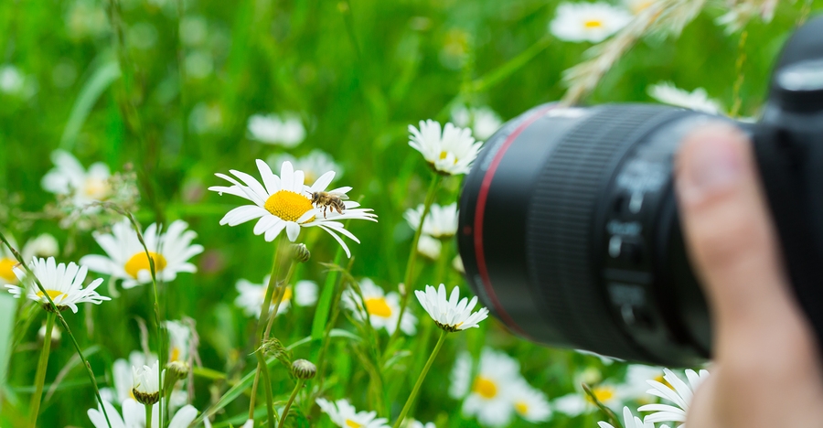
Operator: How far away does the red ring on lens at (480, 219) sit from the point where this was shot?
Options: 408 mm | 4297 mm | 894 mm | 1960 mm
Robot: 408 mm
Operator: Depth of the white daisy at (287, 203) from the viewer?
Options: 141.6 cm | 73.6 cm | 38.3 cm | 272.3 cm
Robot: 38.3 cm
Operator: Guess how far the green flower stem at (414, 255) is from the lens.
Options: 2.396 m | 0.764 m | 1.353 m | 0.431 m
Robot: 0.431 m
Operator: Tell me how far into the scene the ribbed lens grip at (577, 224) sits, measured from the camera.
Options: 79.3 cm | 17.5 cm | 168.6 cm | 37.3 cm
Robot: 37.3 cm
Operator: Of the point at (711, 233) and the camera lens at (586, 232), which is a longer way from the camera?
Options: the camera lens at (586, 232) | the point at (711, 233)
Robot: the camera lens at (586, 232)
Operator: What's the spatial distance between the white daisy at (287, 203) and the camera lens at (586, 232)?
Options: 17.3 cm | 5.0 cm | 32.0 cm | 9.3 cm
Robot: 9.3 cm
